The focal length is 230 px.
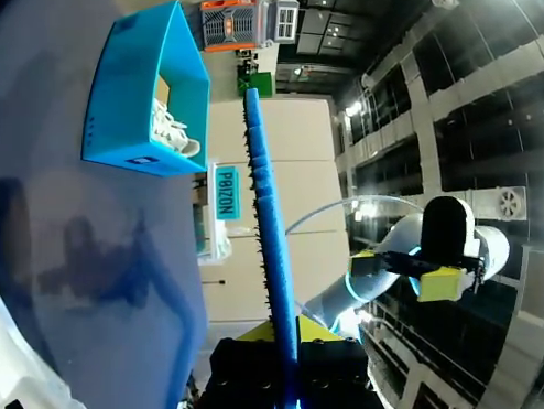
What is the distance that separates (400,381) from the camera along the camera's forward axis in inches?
173.71

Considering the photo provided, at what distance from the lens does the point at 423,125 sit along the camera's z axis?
14.408 ft

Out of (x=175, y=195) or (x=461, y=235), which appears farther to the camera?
(x=175, y=195)

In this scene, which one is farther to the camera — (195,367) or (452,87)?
(452,87)

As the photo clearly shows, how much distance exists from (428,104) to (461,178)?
191.3cm

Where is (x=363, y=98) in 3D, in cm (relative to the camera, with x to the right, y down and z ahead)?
(299.9, -365.5, 687.0)

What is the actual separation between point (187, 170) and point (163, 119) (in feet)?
0.59

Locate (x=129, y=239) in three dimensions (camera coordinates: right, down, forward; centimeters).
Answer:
(-31.2, 6.8, 43.4)

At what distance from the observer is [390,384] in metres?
4.64

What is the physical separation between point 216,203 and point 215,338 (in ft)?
4.45

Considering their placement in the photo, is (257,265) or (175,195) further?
(257,265)

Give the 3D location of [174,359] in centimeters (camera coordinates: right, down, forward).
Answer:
(-29.7, 43.8, 52.3)

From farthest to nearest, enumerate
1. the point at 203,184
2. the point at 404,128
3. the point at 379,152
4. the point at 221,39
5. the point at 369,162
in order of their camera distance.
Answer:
the point at 369,162
the point at 379,152
the point at 404,128
the point at 221,39
the point at 203,184

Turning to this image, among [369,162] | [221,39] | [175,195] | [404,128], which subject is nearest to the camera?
[175,195]

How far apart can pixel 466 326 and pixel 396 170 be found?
4.30 meters

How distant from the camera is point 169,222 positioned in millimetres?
680

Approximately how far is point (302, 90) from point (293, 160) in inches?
261.72

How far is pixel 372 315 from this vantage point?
6117 mm

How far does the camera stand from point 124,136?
0.933 ft

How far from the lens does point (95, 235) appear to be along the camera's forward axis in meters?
0.32

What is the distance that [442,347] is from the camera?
134.39 inches

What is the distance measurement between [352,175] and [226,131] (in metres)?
6.00

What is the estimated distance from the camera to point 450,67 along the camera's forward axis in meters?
3.23
